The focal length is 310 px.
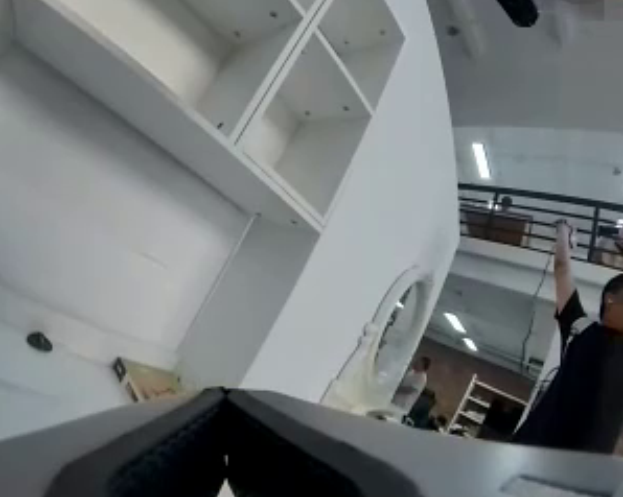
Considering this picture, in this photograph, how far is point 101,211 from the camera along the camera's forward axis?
1.785ft

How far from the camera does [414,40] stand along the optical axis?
133.5cm

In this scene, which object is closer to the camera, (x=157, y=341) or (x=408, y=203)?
(x=157, y=341)

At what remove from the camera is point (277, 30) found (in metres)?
0.571

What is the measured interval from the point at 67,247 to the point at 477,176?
20.953 ft

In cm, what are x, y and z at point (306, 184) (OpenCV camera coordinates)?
(-1.0, -15.2, 75.0)

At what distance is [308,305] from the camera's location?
110.3cm

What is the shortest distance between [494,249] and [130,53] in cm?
421.1

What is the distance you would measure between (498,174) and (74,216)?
6.315 meters

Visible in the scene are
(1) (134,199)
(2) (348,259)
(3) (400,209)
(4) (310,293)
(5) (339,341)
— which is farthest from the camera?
(3) (400,209)

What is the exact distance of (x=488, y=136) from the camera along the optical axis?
16.086 ft

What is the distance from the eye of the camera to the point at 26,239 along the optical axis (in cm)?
43.8

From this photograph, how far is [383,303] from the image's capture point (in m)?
1.549

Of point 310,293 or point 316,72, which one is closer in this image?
point 316,72

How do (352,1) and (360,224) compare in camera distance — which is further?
(360,224)

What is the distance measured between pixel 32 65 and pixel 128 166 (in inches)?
11.02

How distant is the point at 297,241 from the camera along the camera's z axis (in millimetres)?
708

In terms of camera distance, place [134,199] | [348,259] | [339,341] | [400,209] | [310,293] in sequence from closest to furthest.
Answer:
[134,199]
[310,293]
[348,259]
[339,341]
[400,209]

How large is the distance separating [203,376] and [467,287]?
528.3cm

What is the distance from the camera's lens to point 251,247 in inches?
30.83

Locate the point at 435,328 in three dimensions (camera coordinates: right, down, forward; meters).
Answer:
(2.953, 1.867, 7.449)

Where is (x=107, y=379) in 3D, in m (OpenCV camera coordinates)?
(-0.409, 0.284, 0.540)

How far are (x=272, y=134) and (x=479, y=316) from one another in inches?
250.21
